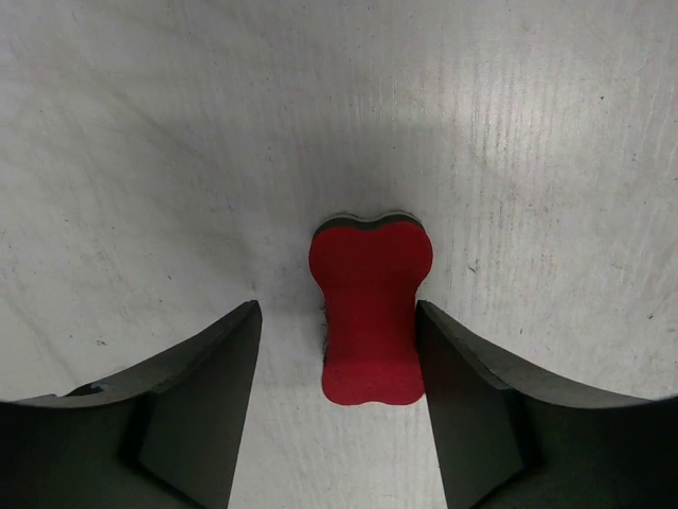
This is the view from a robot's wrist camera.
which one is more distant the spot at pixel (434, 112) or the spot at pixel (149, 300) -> spot at pixel (149, 300)
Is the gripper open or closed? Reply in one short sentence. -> The gripper is open.
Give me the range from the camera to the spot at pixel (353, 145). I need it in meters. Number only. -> 0.135
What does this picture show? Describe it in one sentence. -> A red, bone-shaped object with a dark layer underneath lies on a scuffed pale surface between two dark gripper fingers.
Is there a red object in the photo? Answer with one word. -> Yes
